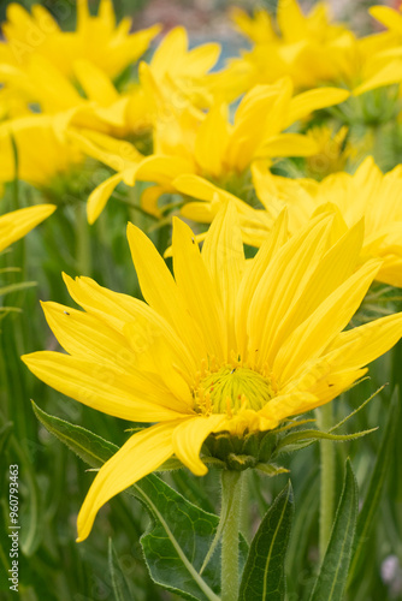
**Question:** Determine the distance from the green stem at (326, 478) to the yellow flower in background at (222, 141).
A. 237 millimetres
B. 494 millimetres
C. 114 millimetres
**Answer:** C. 114 millimetres

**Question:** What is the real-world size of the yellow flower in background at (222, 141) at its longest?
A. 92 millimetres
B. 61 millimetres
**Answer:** A. 92 millimetres

